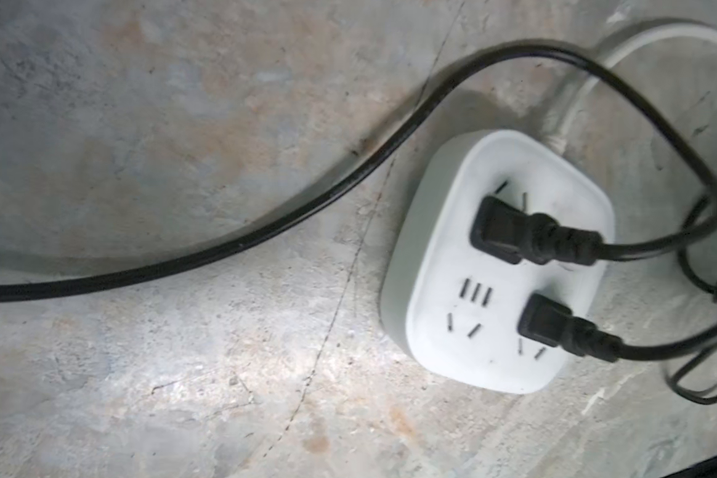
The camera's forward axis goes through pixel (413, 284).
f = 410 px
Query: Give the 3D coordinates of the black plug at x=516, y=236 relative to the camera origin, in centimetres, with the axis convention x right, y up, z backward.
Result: (4.0, 2.1, -15.4)
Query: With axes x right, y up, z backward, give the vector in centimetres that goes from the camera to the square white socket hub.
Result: (1.9, 0.1, -16.8)
